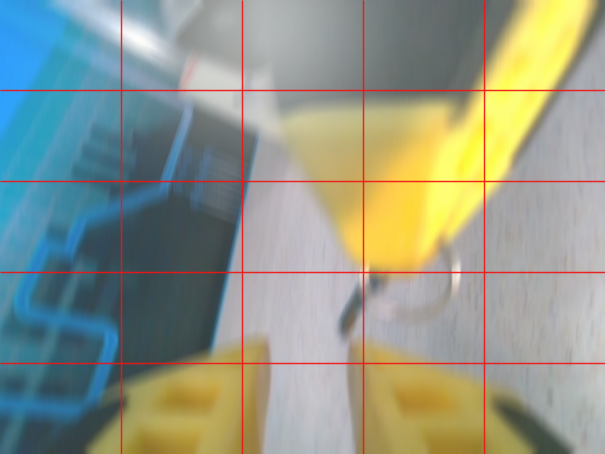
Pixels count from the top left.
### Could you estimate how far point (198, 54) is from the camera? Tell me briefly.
Roughly 137 mm.

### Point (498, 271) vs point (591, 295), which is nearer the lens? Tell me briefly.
Point (591, 295), I think.

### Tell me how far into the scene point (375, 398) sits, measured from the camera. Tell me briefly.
Around 64 mm.

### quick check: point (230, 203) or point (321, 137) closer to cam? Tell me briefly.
That's point (321, 137).

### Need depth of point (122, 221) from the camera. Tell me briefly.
643 mm or so.

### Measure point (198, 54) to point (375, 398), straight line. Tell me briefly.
About 130 mm, straight-line.

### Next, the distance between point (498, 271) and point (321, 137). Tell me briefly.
Roughly 235 mm.

